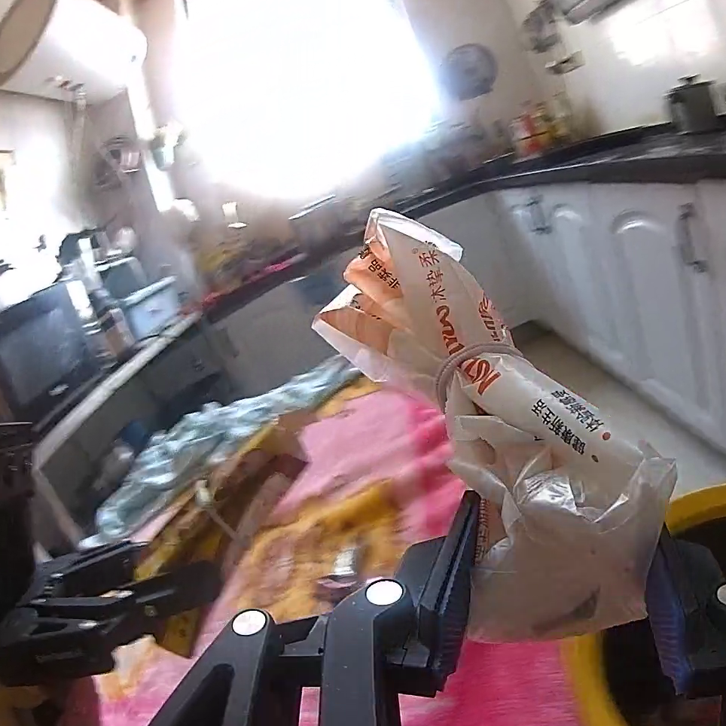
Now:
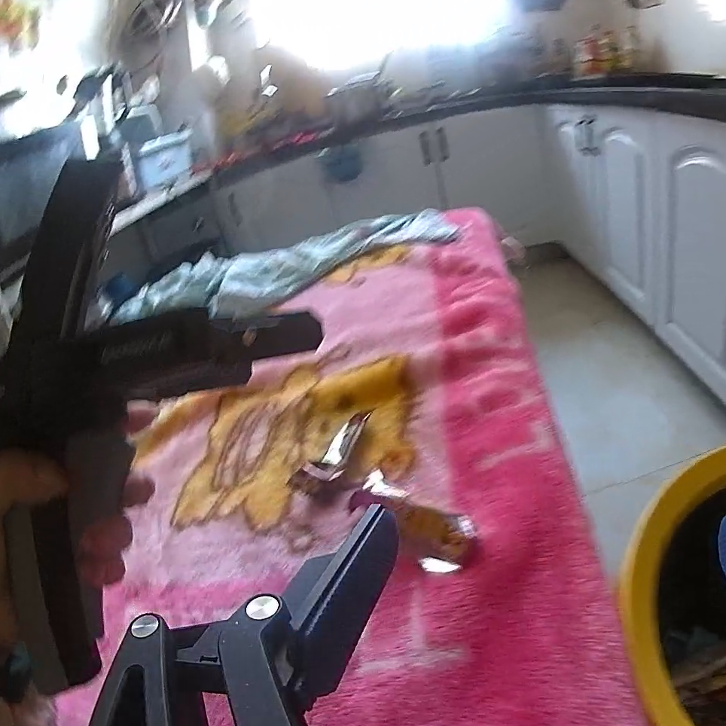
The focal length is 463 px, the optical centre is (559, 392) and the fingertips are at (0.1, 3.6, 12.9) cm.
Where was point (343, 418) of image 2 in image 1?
[348, 538]
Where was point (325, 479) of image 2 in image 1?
[342, 587]
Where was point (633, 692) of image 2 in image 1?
[574, 716]
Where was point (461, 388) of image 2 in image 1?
[435, 500]
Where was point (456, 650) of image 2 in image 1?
[445, 699]
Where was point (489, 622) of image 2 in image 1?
[466, 676]
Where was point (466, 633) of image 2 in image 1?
[451, 686]
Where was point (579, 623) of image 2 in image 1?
[530, 669]
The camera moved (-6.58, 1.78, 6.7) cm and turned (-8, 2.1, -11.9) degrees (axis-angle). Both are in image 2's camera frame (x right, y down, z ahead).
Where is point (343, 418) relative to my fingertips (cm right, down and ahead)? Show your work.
Same point in image 1: (348, 538)
Lens distortion: too large to triangulate
Depth by eye: about 32.2 cm
Right of the camera: about -16.2 cm
Down from the camera: about 1.9 cm
Offset = (right, down, depth) - fingertips = (-16.2, 1.9, 32.2) - (0.1, 3.6, 12.9) = (-16.3, -1.7, 19.3) cm
Would closing now pinch that exact spot? no
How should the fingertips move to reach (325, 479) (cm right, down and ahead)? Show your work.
Same point in image 1: (342, 587)
Lens distortion: too large to triangulate
Depth by eye: about 26.0 cm
Right of the camera: about -14.6 cm
Down from the camera: about 5.4 cm
Offset = (right, down, depth) - fingertips = (-14.6, 5.4, 26.0) - (0.1, 3.6, 12.9) = (-14.7, 1.8, 13.1) cm
Would closing now pinch that exact spot? no
